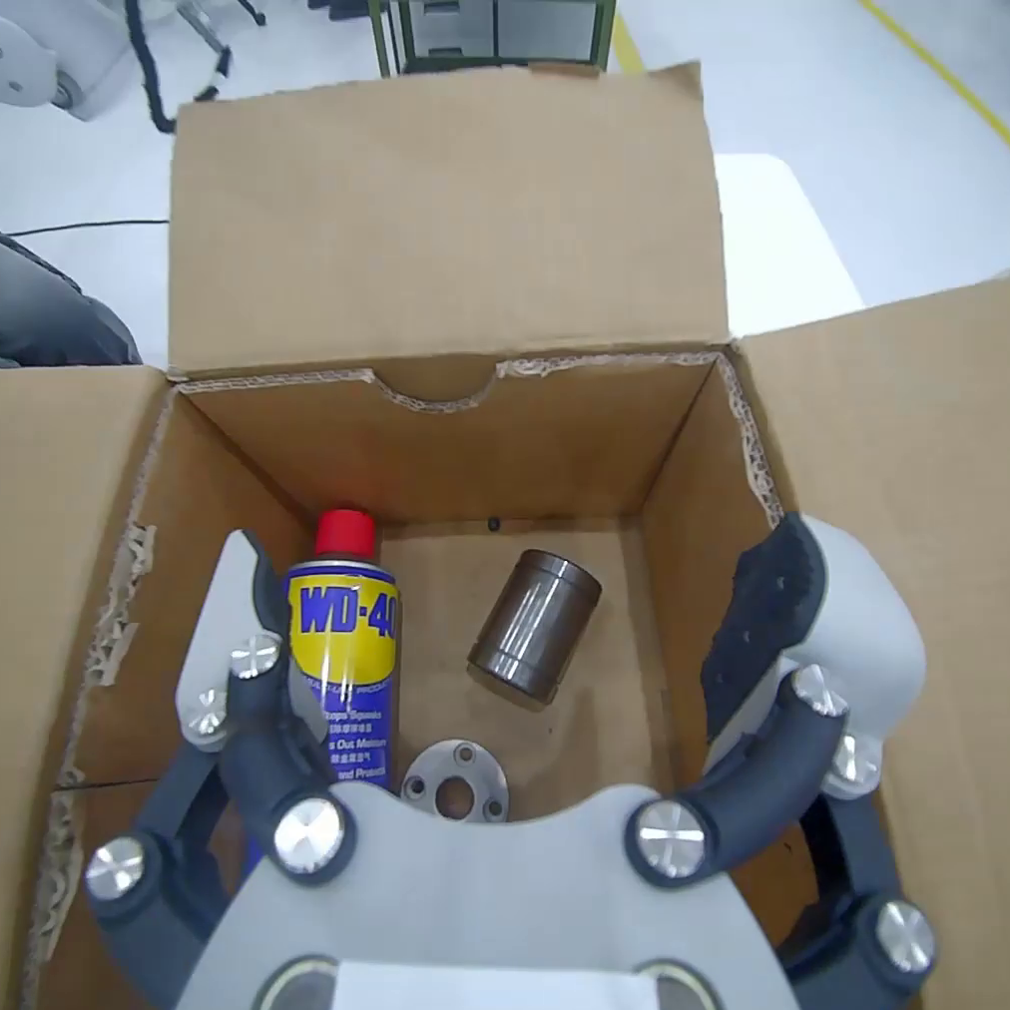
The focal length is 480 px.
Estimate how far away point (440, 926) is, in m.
0.050
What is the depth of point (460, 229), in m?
0.183
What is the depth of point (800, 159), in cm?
151.9
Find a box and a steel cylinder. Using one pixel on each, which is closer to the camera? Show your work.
Box: at (446, 232), depth ≈ 18.4 cm
Steel cylinder: at (532, 625), depth ≈ 24.4 cm
Comparison: 18.4 < 24.4
Closer to the camera: box
